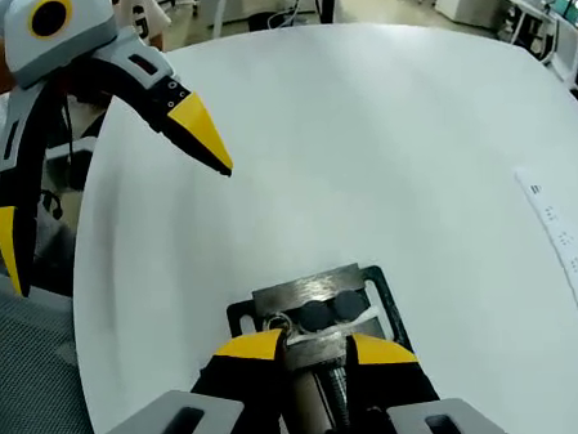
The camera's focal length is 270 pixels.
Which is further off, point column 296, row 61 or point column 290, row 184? point column 296, row 61
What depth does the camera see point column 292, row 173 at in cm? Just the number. 28.8
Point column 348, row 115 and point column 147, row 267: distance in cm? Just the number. 29.7
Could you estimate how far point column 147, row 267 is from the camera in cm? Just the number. 24.1
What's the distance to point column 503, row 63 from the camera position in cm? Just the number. 45.3
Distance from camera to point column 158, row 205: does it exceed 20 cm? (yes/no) Yes
